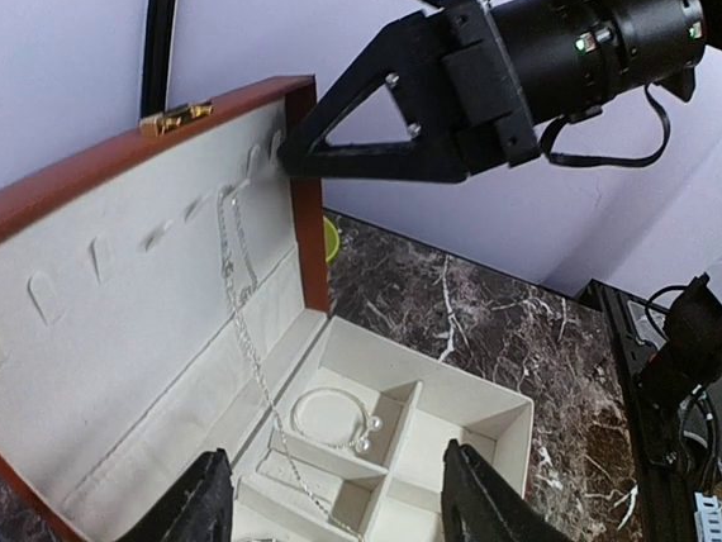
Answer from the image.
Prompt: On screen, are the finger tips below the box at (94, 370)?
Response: yes

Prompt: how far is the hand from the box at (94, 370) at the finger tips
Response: 10.4 cm

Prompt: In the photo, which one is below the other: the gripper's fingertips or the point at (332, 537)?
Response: the point at (332, 537)

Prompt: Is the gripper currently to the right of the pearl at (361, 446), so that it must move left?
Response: no

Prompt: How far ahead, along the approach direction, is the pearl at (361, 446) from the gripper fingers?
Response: 14.0 cm

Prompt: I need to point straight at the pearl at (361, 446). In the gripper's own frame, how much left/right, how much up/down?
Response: right 2.1 cm; down 16.4 cm

